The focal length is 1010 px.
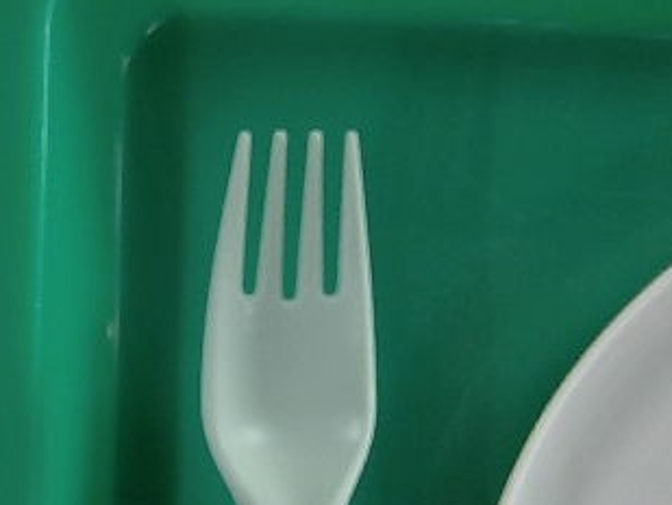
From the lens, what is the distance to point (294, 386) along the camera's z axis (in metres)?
0.158

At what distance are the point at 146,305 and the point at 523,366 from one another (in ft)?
0.231

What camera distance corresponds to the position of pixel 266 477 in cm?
15.0

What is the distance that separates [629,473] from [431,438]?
0.035 meters

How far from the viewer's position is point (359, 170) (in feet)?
0.616

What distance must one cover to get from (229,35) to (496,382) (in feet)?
0.263

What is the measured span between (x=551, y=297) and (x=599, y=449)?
2.9cm

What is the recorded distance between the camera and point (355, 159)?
0.187 meters

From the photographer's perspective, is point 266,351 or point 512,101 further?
point 512,101

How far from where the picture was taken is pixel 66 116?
0.158m

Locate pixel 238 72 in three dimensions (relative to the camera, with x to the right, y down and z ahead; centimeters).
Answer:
(-1.8, -3.3, 18.6)

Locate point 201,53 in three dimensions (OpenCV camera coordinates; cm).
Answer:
(-2.5, -3.6, 18.4)

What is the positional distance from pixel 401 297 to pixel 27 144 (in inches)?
2.92

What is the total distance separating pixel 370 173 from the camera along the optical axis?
0.188m

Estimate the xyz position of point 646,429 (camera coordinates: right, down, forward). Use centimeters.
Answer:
(5.5, 3.1, 18.4)

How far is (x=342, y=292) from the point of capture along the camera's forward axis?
0.556 ft

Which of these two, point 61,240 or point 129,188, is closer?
point 61,240

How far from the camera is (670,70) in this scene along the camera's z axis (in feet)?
0.651

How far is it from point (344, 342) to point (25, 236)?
0.175ft

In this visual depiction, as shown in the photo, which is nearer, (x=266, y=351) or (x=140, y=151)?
(x=266, y=351)

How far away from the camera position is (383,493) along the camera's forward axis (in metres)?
0.185
